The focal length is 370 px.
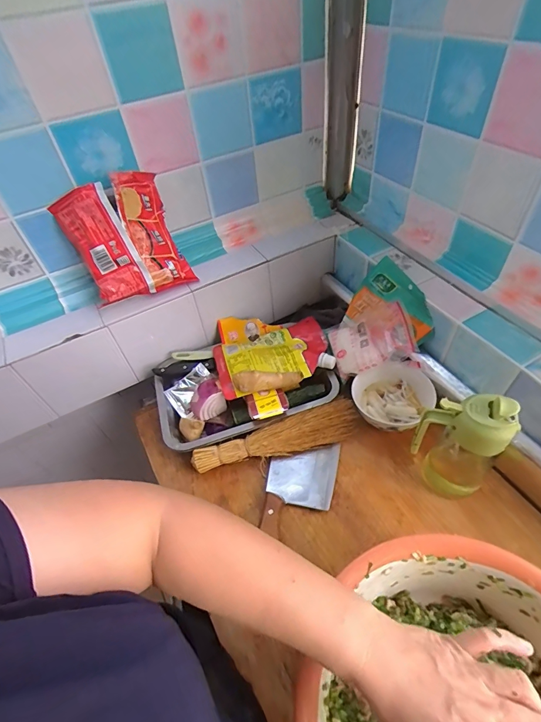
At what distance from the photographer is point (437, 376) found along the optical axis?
1.914 feet

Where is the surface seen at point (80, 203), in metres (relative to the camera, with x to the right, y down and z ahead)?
(-0.281, -0.232, 0.545)

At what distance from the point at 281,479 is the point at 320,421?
0.106m

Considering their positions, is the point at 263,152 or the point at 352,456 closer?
the point at 352,456

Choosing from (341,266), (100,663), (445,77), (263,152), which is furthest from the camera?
(341,266)

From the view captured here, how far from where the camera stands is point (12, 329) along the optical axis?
61.7 cm

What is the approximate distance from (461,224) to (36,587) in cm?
64.8

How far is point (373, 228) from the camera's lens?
0.715 meters

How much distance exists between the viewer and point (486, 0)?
409mm

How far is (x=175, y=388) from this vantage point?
2.155 feet

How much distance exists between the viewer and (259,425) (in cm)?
58.8

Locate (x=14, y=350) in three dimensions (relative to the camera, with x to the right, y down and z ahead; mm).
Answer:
(-402, -16, 582)

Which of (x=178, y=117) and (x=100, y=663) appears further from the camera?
(x=178, y=117)

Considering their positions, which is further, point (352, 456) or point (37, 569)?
point (352, 456)

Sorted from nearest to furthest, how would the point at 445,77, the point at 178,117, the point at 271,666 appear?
the point at 271,666 < the point at 445,77 < the point at 178,117

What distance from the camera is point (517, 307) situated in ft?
1.693

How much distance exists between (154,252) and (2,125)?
0.784 feet

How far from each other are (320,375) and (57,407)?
46.6 cm

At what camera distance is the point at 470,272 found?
569 mm

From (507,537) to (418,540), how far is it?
194 mm

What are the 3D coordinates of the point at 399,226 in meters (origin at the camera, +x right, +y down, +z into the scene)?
(0.235, -0.246, 0.675)

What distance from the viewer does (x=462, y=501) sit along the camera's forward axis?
0.528m

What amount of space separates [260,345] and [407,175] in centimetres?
37.3
